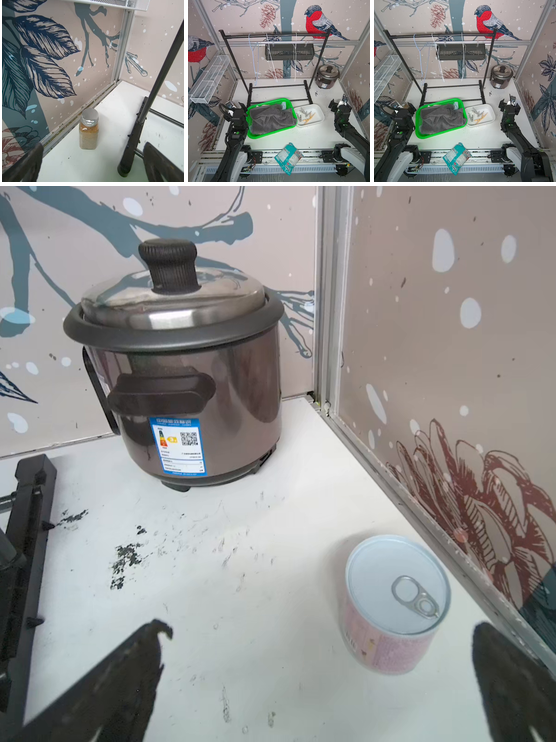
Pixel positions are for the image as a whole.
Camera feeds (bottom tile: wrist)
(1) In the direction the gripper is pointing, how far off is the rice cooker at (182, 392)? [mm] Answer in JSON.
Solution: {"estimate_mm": 195}
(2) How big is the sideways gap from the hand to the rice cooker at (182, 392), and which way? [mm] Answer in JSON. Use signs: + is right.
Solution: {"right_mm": -115}
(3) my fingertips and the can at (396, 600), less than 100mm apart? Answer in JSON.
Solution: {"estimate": false}
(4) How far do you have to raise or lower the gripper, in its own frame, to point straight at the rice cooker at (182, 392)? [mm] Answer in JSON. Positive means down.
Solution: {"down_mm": -18}
